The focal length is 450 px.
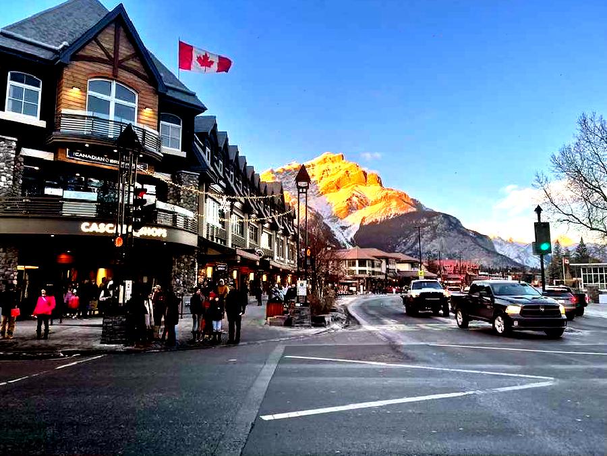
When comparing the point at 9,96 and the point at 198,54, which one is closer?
the point at 9,96

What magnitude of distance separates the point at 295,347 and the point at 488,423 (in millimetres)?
8147

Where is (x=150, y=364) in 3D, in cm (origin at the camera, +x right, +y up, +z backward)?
(-346, -309, -1018)

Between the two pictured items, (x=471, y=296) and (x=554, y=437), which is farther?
(x=471, y=296)

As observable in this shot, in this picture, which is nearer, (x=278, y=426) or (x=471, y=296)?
(x=278, y=426)

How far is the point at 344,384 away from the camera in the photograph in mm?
7668

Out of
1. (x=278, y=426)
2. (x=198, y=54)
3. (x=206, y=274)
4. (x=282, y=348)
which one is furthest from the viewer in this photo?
(x=206, y=274)

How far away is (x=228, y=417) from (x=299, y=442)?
51.4 inches

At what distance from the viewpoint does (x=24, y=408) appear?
6227 mm

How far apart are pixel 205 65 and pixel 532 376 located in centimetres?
2543

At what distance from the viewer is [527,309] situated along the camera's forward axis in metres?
14.6

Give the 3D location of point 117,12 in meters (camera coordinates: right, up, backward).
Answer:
(-10.83, 12.50, -26.11)

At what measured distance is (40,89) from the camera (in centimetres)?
2402

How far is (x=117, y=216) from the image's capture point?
1514 centimetres

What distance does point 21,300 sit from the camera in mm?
22859

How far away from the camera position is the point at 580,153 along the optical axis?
108 feet

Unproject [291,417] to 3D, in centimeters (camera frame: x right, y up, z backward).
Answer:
(-16, -240, -571)

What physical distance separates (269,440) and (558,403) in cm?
422

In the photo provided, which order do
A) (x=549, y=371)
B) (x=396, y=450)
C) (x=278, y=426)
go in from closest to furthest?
(x=396, y=450) < (x=278, y=426) < (x=549, y=371)

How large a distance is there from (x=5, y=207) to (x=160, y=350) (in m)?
14.4

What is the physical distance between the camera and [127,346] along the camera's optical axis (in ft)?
44.1

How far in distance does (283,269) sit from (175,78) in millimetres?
31351

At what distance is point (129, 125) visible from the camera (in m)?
15.4
